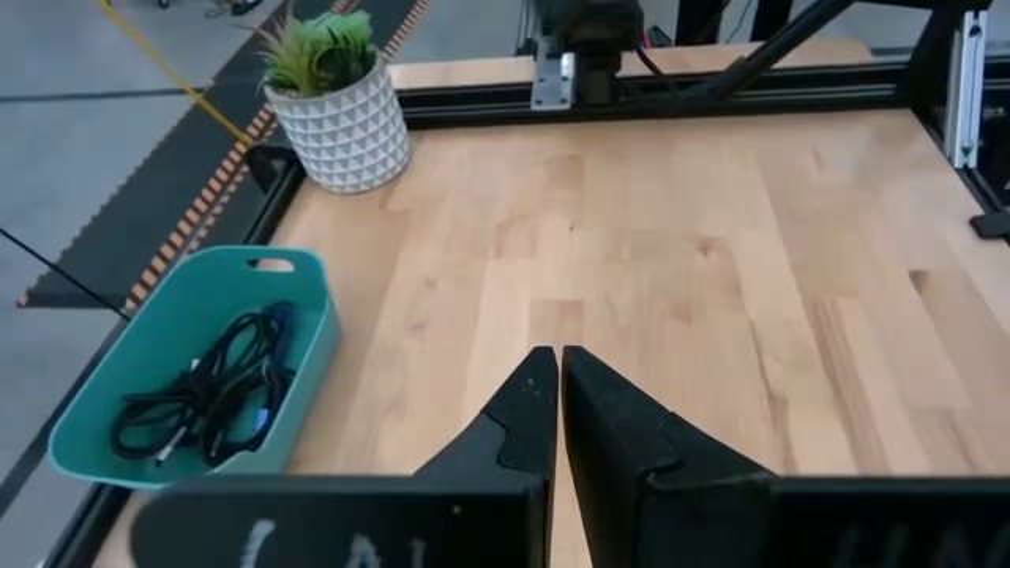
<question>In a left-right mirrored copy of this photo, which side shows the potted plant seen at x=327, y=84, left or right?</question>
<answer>right</answer>
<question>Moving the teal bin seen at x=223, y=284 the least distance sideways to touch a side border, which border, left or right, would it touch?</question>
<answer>left</answer>
